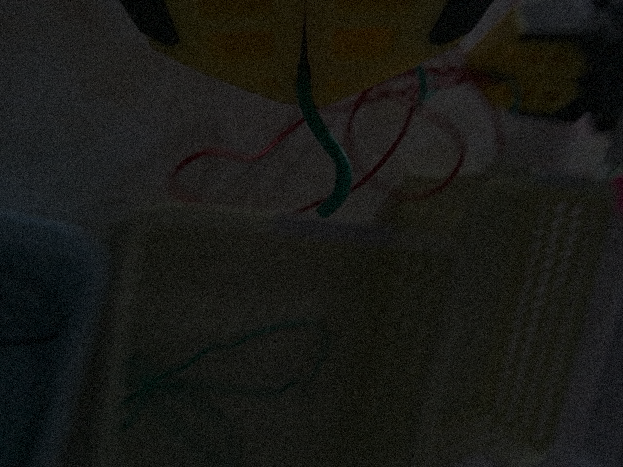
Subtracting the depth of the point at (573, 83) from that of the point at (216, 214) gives -4.7cm.
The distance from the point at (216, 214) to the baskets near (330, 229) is 6.1cm.
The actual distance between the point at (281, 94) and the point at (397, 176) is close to 25.4cm.
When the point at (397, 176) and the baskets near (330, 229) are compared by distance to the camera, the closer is the baskets near (330, 229).
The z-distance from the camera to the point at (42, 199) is 20.2cm.
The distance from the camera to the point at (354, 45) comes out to 7.1cm.
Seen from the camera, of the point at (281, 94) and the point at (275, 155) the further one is the point at (275, 155).
